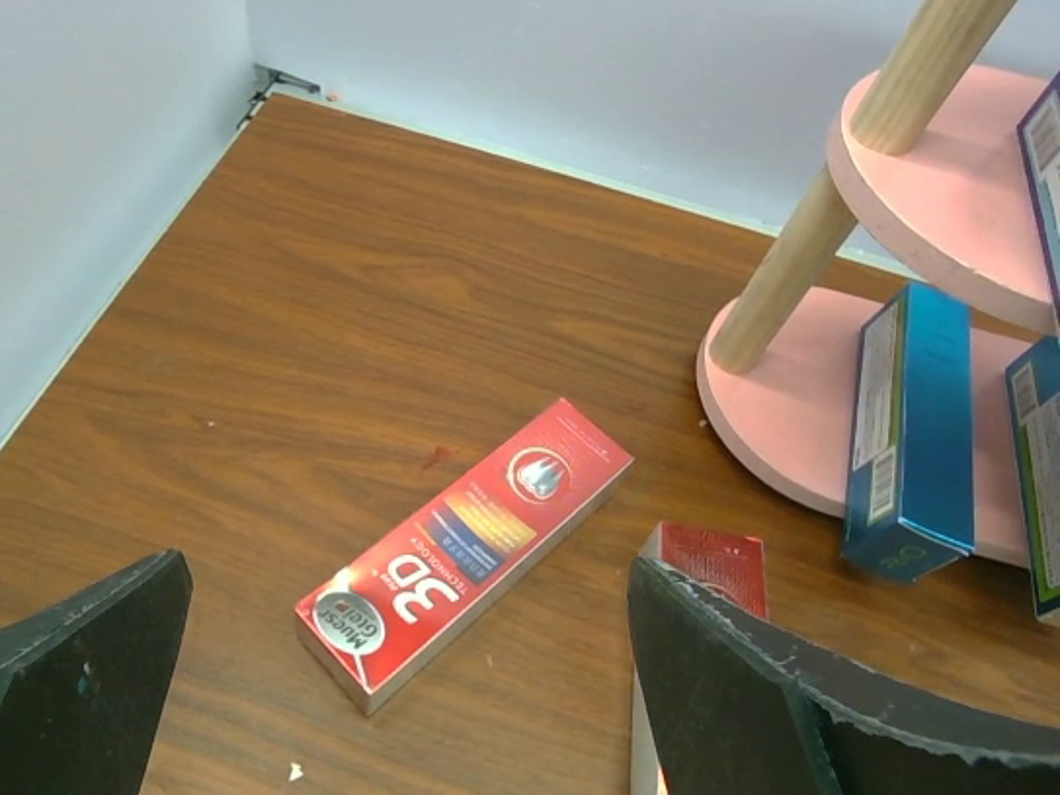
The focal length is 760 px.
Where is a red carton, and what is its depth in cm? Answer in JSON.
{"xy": [416, 590], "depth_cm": 36.9}
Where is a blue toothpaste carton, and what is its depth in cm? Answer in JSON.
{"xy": [910, 469], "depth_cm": 39.5}
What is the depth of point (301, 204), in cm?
55.9
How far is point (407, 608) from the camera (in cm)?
36.3
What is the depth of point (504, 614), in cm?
40.8
